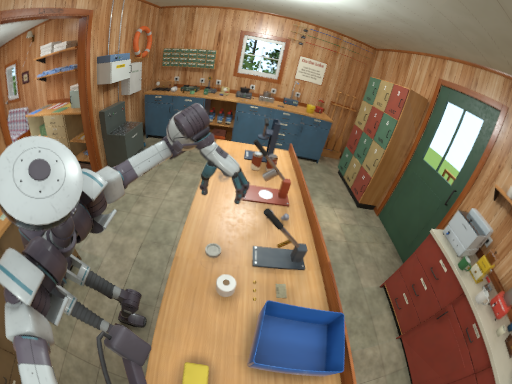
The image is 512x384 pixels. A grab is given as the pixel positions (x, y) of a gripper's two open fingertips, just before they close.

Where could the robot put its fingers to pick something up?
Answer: [[213, 285], [237, 288]]

